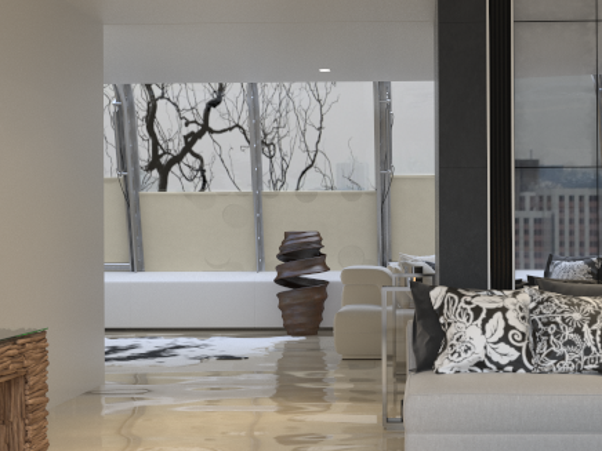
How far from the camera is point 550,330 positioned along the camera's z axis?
254 inches

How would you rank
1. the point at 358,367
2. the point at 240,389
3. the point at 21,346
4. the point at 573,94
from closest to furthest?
the point at 21,346, the point at 573,94, the point at 240,389, the point at 358,367

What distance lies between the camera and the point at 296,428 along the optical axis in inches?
298

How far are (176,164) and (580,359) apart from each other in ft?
31.6

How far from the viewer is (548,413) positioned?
588cm

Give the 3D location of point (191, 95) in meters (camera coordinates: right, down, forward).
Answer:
(-1.33, -1.58, 15.07)

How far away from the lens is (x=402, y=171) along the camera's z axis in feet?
49.6

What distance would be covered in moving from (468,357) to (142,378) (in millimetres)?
4487

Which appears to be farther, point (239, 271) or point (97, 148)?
point (239, 271)

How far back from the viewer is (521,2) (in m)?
7.28

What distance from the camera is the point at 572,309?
21.2ft

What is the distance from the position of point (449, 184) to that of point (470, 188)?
0.13 metres

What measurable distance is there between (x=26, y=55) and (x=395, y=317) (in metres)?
2.97

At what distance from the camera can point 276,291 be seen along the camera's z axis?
15.1 meters

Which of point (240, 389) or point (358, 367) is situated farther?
point (358, 367)

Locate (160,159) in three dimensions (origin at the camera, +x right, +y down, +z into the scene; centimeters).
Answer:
(-173, -82, 1539)

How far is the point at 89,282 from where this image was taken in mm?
9572

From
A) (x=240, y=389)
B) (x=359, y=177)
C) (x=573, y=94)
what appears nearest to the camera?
(x=573, y=94)

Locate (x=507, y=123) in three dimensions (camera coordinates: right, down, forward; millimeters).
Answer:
(1240, -614, 7292)

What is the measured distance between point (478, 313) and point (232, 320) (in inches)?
347

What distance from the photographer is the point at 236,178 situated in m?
15.4

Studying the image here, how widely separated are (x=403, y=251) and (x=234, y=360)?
14.0 ft

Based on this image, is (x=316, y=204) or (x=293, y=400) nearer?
(x=293, y=400)
